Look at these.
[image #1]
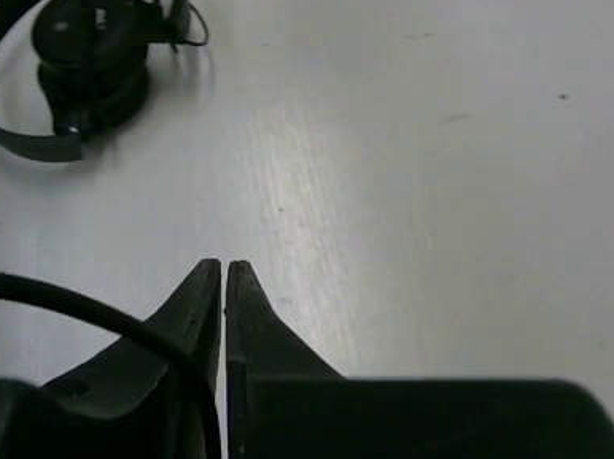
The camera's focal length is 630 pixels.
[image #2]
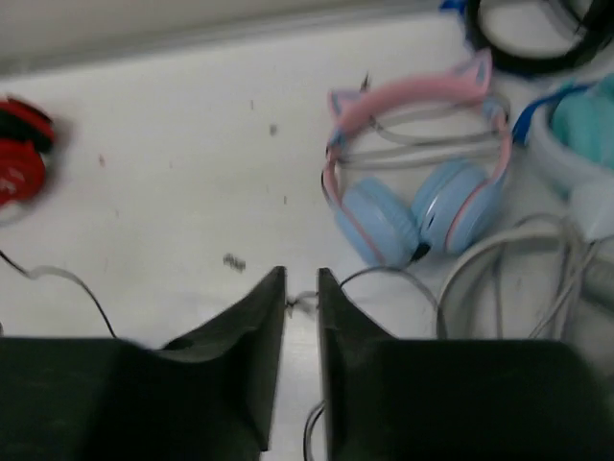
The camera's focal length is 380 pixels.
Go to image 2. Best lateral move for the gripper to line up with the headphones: right.
